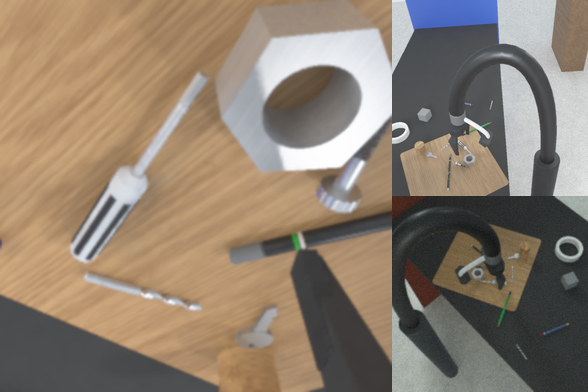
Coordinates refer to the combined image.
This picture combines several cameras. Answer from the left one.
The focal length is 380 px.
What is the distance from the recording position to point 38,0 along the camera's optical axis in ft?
0.30

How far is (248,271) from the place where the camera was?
0.18 meters

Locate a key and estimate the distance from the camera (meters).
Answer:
(259,330), 0.214 meters

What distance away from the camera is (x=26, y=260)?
16.7cm

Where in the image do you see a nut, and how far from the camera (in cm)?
(327, 114), 10.9 cm

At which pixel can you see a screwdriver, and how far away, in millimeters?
[126, 186], 123 millimeters

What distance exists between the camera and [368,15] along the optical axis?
0.329ft

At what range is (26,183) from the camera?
0.14 meters

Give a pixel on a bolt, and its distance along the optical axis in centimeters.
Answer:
(341, 187), 13.1 centimeters

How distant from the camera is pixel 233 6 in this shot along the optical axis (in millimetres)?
96

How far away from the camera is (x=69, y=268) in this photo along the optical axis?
172 millimetres

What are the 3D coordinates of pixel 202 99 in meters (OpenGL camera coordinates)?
(0.002, 0.029, -0.115)

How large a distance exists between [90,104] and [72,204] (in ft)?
0.15

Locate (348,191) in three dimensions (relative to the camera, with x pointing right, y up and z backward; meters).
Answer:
(0.051, 0.001, -0.132)

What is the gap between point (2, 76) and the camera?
106 millimetres
